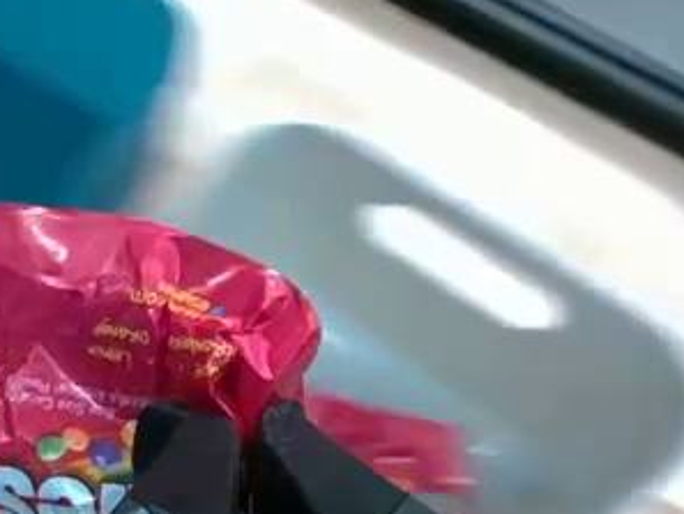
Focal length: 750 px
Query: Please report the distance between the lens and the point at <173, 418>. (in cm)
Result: 9.8 centimetres
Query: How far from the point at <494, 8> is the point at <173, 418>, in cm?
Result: 29.2 centimetres
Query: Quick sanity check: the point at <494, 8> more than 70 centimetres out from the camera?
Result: no
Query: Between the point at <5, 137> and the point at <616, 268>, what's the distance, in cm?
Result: 24.2 centimetres
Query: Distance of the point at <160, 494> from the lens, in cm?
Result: 7.1 centimetres
